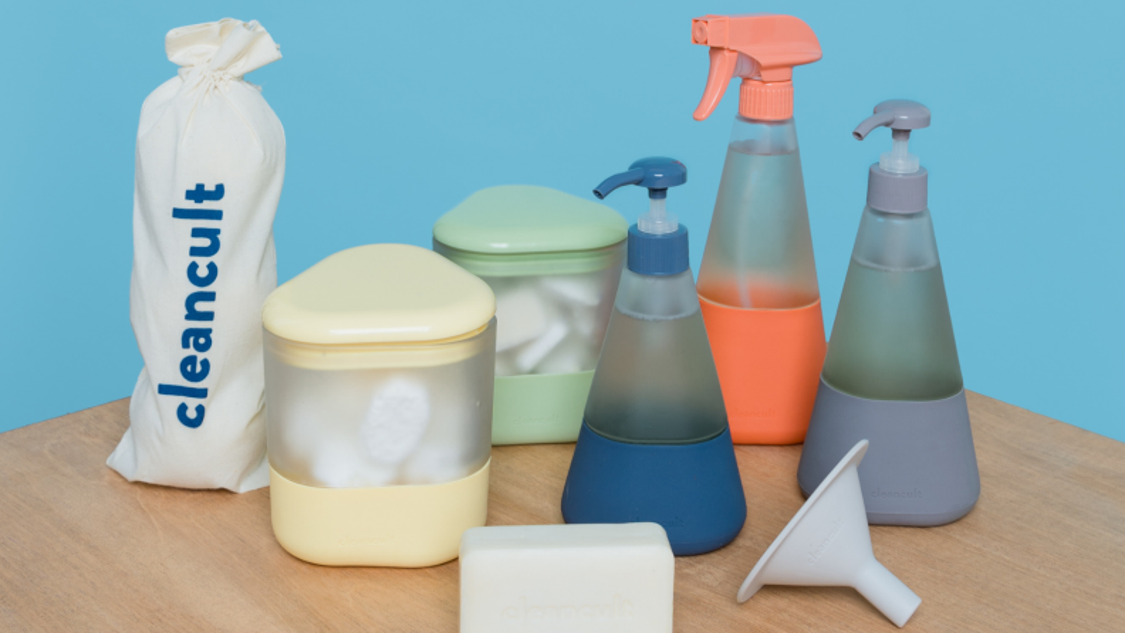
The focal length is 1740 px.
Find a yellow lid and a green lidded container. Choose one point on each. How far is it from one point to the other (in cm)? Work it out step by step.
Yellow lid: pixel (378, 298), depth ≈ 87.8 cm
Green lidded container: pixel (539, 300), depth ≈ 99.5 cm
Offset across the image ≈ 7.9 cm
Depth offset = 99.5 - 87.8 = 11.7 cm
Total distance = √(offset across the image² + depth offset²) = √(7.9² + 11.7²) = 14.1 cm
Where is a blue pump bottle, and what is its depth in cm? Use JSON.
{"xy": [656, 393], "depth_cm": 88.7}
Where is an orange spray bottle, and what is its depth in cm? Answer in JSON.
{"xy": [760, 232], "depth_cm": 99.2}
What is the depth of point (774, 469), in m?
1.001
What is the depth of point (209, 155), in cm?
92.7
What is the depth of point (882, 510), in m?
0.928
